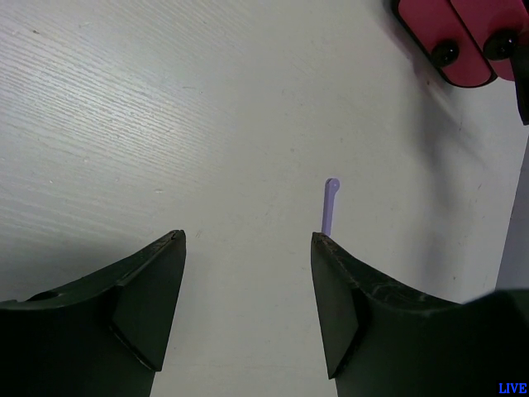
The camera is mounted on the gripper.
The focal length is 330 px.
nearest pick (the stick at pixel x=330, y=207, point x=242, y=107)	point x=242, y=107
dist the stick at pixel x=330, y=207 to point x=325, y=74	14 cm
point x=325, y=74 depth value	33 cm
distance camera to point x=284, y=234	32 cm
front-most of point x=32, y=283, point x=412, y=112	point x=32, y=283
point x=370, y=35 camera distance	36 cm
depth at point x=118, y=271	10 cm
